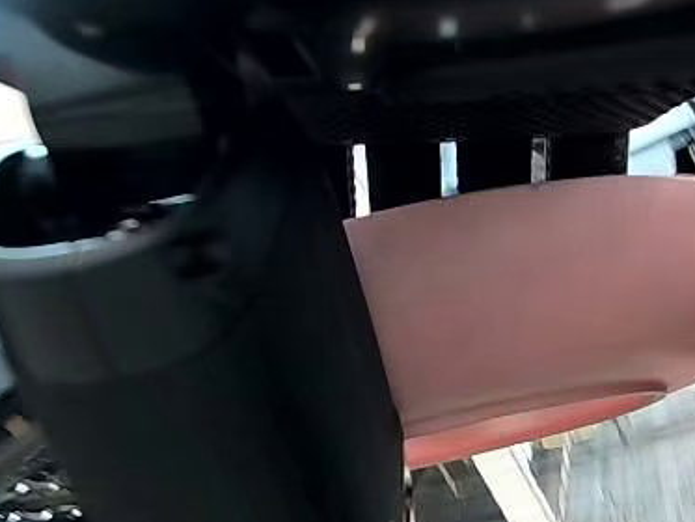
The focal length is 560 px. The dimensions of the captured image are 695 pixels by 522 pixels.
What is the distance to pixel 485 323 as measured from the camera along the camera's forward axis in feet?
0.256

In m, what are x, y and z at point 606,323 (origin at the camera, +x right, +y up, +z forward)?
(0.039, -0.009, 0.080)

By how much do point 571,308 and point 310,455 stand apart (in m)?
0.044

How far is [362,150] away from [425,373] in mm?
39

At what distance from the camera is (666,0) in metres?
0.050

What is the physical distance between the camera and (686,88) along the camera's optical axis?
2.43 inches

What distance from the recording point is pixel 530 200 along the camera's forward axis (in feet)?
0.278

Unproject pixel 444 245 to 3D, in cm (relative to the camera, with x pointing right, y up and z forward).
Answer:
(1.4, 0.2, 8.1)

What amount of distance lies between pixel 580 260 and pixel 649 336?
17 millimetres

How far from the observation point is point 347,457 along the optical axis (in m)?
0.064

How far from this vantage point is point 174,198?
0.173ft

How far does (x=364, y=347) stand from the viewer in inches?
2.58

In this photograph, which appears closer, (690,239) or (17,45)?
(17,45)

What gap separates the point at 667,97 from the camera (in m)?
0.065

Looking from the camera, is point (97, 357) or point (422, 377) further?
point (422, 377)

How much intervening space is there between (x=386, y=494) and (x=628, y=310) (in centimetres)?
4.6

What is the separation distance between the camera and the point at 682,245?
0.082m

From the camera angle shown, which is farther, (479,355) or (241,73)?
(479,355)

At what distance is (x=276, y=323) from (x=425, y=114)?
0.109ft

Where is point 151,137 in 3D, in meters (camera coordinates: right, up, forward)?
(-0.017, 0.011, 0.055)
